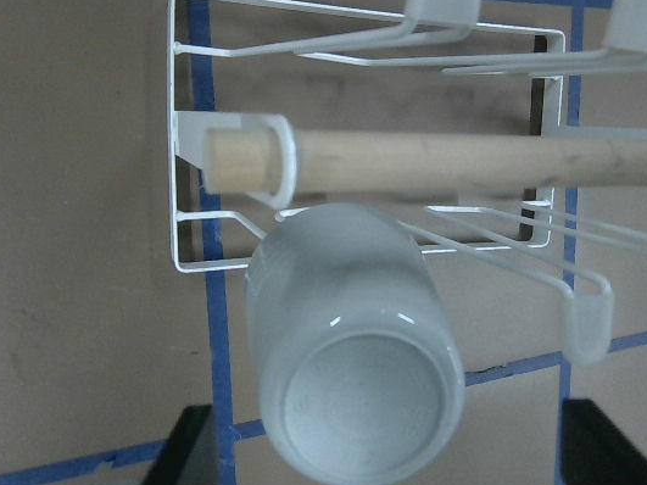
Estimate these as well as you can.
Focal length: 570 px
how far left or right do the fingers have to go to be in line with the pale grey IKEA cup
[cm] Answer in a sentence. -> That's 0.8 centimeters left.
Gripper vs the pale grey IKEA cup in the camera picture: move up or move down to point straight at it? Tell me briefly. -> Up, as the camera sees it.
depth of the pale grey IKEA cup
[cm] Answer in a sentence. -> That's 14.9 centimeters.
